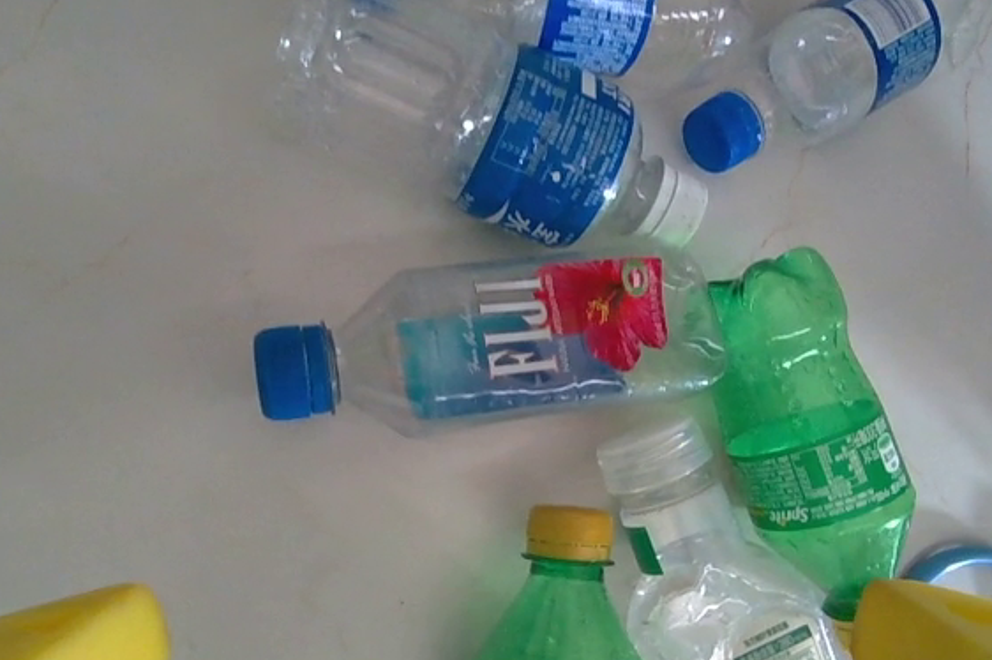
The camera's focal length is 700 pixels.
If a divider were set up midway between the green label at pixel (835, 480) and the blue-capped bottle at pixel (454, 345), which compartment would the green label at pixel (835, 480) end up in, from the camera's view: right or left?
right
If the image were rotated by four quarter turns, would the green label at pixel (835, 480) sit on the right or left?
right
